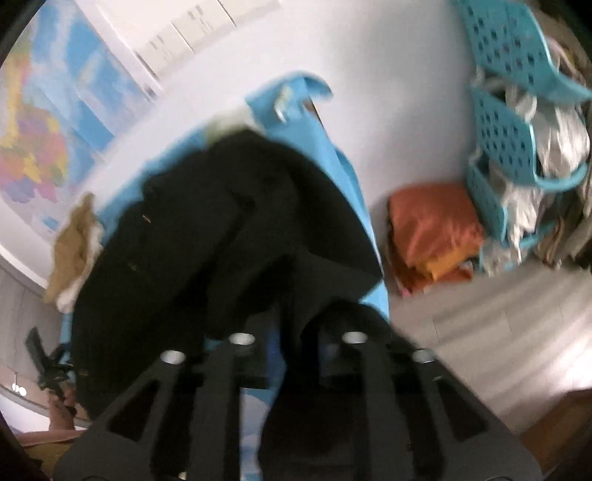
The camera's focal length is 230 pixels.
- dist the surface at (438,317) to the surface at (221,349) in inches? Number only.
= 29.7
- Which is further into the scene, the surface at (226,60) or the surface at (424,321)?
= surface at (424,321)
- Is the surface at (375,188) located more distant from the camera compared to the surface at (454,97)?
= Yes
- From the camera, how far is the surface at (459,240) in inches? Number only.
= 17.8
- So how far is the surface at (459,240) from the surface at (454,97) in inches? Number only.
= 13.0
